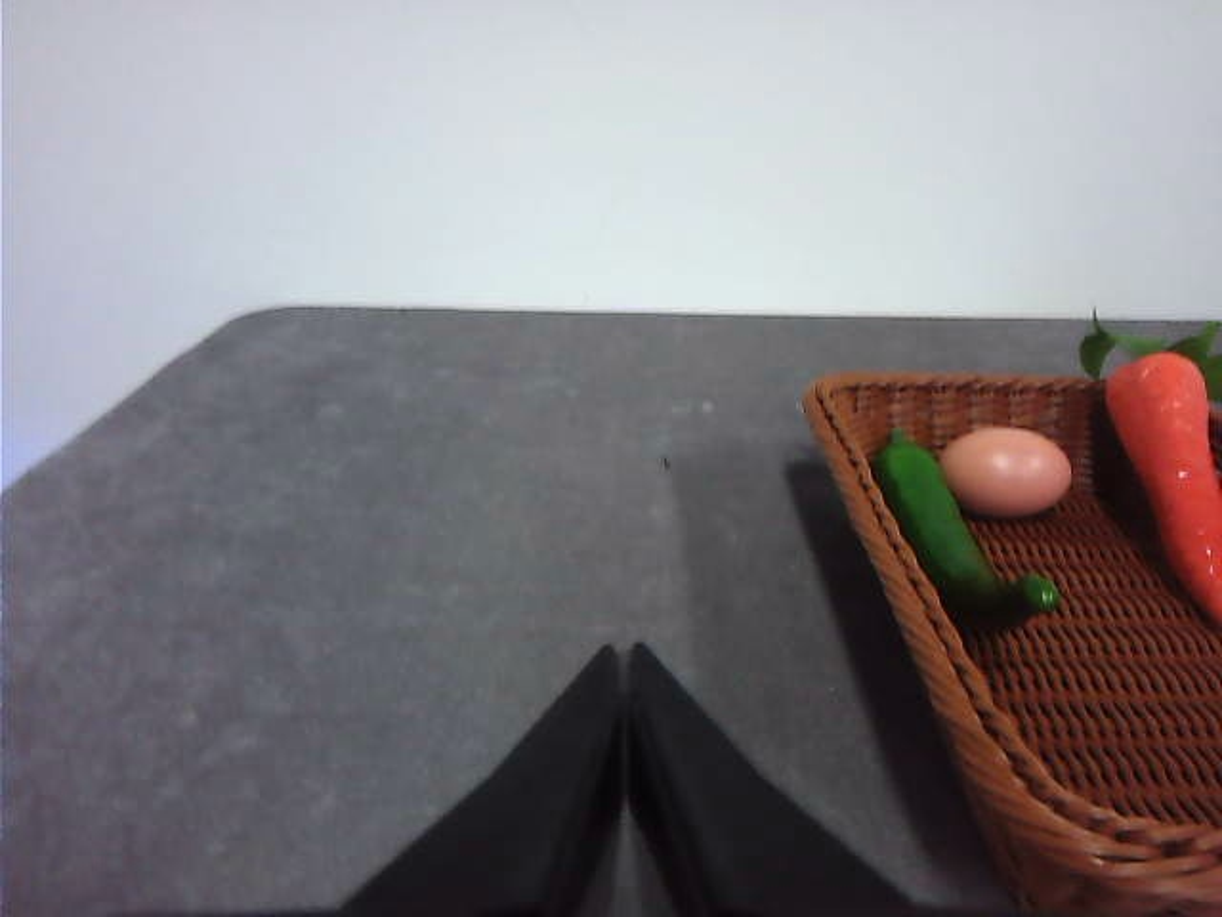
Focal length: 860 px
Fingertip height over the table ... 14.3cm
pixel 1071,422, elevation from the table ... 4.3cm
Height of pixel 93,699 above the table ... 0.0cm
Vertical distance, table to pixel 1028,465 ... 4.5cm
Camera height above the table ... 22.6cm
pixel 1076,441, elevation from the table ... 3.5cm
